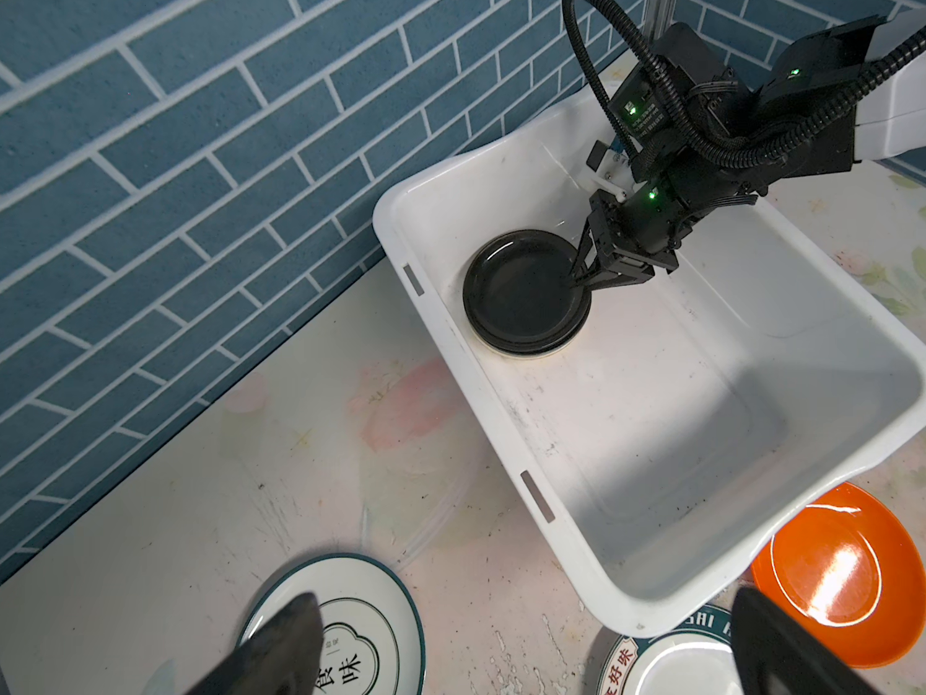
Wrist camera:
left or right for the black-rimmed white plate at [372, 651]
left

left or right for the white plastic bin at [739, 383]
right

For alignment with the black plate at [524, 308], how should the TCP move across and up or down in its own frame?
right 0.8 centimeters, down 7.6 centimeters

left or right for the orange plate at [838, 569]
right

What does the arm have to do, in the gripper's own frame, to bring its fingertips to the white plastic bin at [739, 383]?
right 24.7 centimeters, down 13.4 centimeters, forward 34.2 centimeters

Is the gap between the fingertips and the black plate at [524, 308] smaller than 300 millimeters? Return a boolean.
false

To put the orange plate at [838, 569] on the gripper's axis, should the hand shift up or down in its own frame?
down

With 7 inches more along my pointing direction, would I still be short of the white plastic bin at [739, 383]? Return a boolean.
true

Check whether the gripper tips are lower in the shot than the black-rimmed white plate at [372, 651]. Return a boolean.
false

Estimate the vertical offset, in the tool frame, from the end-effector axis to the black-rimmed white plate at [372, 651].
down 30.6 centimeters

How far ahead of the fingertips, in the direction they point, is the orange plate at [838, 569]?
20.7 centimeters

